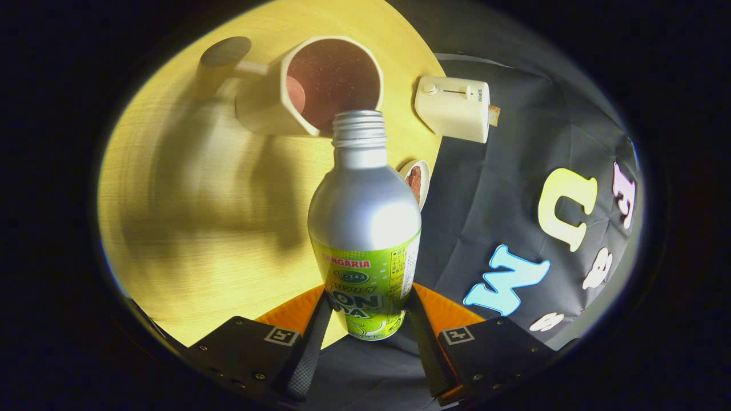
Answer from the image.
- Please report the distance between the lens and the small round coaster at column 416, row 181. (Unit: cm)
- 49.8 centimeters
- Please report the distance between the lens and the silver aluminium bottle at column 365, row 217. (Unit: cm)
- 8.0 centimeters
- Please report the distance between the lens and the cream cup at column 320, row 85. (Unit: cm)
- 15.8 centimeters
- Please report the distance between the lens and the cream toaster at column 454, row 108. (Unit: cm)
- 31.3 centimeters
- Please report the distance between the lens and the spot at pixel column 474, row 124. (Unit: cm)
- 32.3 centimeters
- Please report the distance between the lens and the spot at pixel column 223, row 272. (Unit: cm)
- 18.5 centimeters
